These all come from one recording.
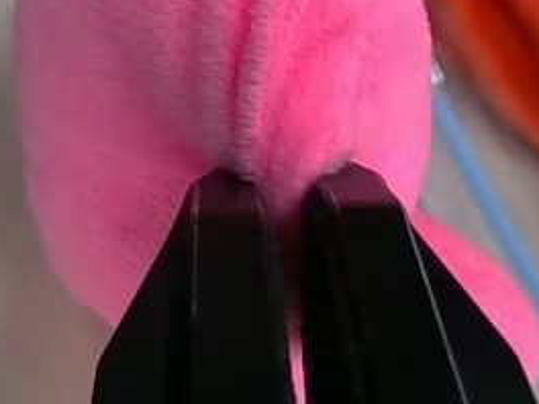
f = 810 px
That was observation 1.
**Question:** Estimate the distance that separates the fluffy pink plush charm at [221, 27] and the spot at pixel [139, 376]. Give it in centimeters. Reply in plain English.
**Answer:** The distance separating the fluffy pink plush charm at [221, 27] and the spot at pixel [139, 376] is roughly 3.8 cm.

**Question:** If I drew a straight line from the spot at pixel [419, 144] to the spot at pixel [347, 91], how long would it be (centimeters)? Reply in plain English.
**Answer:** Measured in 3D, the distance from the spot at pixel [419, 144] to the spot at pixel [347, 91] is 1.9 cm.

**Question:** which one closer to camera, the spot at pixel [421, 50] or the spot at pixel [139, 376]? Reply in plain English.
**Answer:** Weighing the spot at pixel [421, 50] against the spot at pixel [139, 376] for camera distance, the nearer is the spot at pixel [139, 376].

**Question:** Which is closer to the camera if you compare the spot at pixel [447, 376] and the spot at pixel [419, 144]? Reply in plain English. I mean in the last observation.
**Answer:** In the comparison between the spot at pixel [447, 376] and the spot at pixel [419, 144], the closer to the camera is the spot at pixel [447, 376].

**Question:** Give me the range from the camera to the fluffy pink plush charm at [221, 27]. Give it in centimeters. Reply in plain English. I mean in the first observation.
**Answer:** From the look of it, the fluffy pink plush charm at [221, 27] is 8.5 cm from the camera.

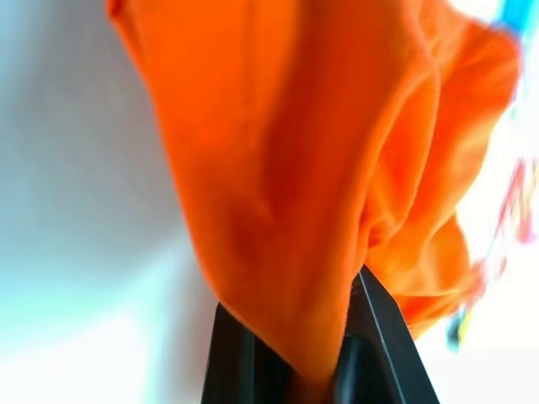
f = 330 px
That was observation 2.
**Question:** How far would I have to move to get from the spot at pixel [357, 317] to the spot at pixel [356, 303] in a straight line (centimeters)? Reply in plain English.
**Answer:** The 3D distance between the spot at pixel [357, 317] and the spot at pixel [356, 303] comes to 0.3 cm.

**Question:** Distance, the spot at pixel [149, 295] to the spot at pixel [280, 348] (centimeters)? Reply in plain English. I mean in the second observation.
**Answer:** The estimated distance from the spot at pixel [280, 348] to the spot at pixel [149, 295] is 5.2 cm.

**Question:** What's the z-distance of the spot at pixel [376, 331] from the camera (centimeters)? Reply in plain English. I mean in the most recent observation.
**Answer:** The spot at pixel [376, 331] lies at roughly 6.0 cm from the camera.

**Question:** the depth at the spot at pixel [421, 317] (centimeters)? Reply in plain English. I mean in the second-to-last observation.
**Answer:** Looking through the camera, the spot at pixel [421, 317] is about 7.0 cm away.

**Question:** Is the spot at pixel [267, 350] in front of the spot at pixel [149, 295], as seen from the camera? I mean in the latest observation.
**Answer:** yes

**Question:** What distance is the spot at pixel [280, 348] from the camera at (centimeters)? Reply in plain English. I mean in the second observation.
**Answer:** From the lens, the spot at pixel [280, 348] is about 6.1 cm away.

